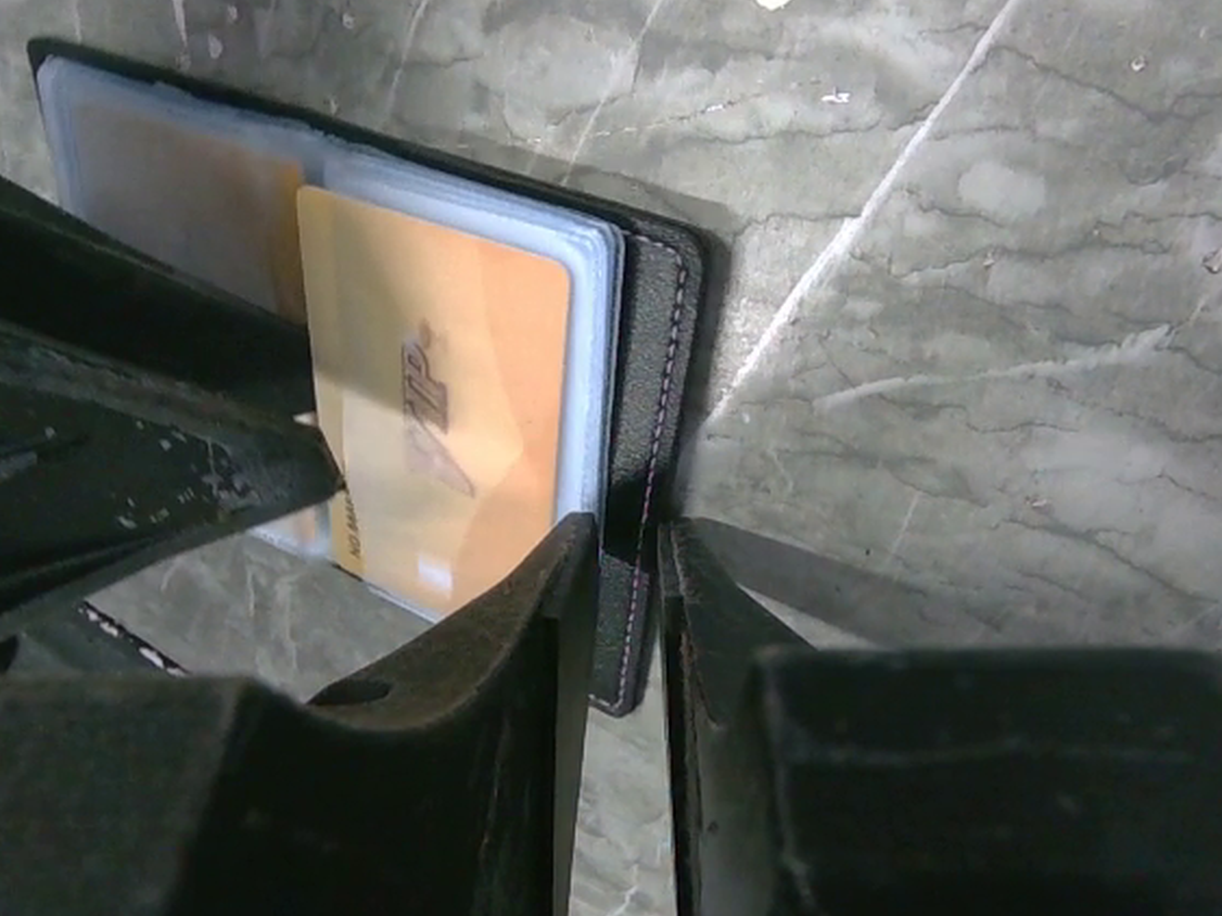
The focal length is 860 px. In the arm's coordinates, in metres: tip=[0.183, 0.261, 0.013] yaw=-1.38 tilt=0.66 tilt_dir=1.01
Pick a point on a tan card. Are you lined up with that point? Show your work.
Tan card: pixel (439, 324)
Going straight down, the gripper lands at: (643, 524)
Offset right in the image ≈ -0.036 m
Offset up in the image ≈ 0.032 m
Image right, in the arm's axes = (cos(yaw), sin(yaw)) = (cos(-1.38), sin(-1.38)) = (0.190, -0.982)
Image up, in the arm's axes = (-sin(yaw), cos(yaw)) = (0.982, 0.190)
Move = offset right * image right + offset up * image up = -0.036 * (0.190, -0.982) + 0.032 * (0.982, 0.190) = (0.025, 0.041) m
Goal = tip + move = (0.183, 0.261) + (0.025, 0.041) = (0.208, 0.302) m
Length of the move = sqrt(0.025^2 + 0.041^2) = 0.048 m
Lined up (within 0.02 m)? 0.048 >= 0.02, so no
